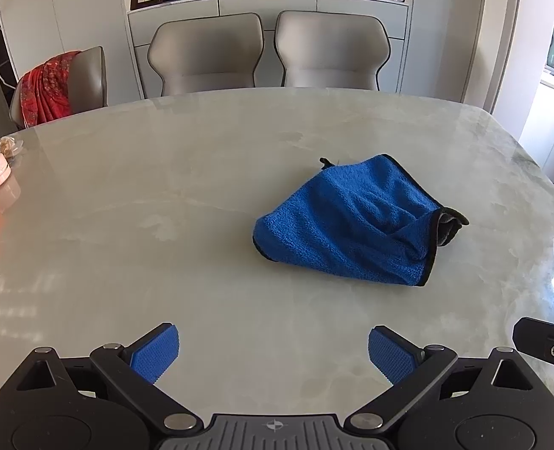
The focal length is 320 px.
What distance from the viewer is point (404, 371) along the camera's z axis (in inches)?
3.89

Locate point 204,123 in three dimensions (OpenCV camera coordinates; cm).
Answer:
(-13.7, -19.7, 57.6)

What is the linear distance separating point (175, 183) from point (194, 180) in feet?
0.094

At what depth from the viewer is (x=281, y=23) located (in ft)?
3.296

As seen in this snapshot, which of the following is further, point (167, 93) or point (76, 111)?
point (167, 93)

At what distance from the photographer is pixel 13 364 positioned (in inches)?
9.45

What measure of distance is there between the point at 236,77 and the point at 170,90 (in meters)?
0.264

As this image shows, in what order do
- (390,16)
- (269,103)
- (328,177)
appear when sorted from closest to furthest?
(328,177) < (269,103) < (390,16)

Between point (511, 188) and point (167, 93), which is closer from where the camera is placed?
point (511, 188)

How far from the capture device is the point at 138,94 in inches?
52.07

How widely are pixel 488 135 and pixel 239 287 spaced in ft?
2.068

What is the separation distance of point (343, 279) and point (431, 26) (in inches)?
53.69

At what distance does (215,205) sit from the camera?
40.8 cm

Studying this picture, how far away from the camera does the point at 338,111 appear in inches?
23.76

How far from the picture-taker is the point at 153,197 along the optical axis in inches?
16.74

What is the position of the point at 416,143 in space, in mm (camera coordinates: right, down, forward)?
(252, -153, 526)

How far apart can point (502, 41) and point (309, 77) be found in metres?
0.863

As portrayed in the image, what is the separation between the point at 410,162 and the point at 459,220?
0.192 metres

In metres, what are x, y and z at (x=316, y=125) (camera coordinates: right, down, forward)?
(0.072, -0.183, 0.559)

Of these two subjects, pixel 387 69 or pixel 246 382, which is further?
pixel 387 69

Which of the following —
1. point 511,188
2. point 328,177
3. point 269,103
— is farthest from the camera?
point 269,103

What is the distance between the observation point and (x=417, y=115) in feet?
1.995

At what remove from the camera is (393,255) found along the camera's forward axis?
12.12 inches
